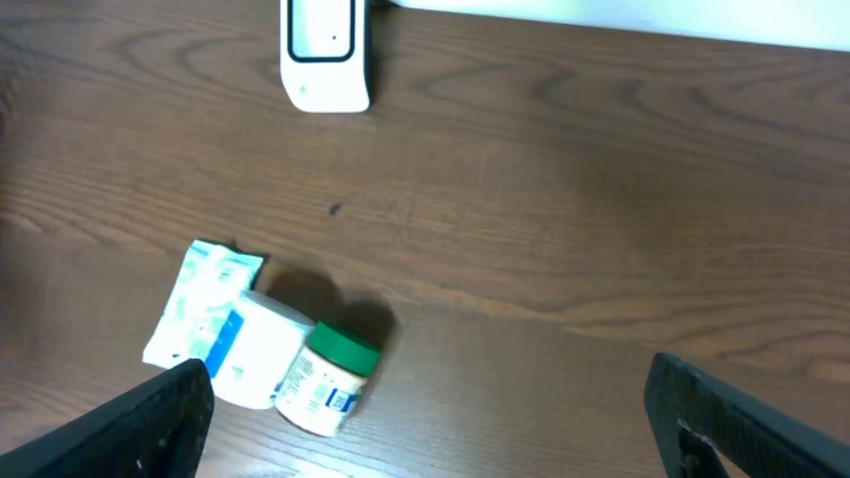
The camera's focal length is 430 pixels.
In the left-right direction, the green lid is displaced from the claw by 2.7 inches to the left.
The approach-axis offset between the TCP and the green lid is 9.0 inches.
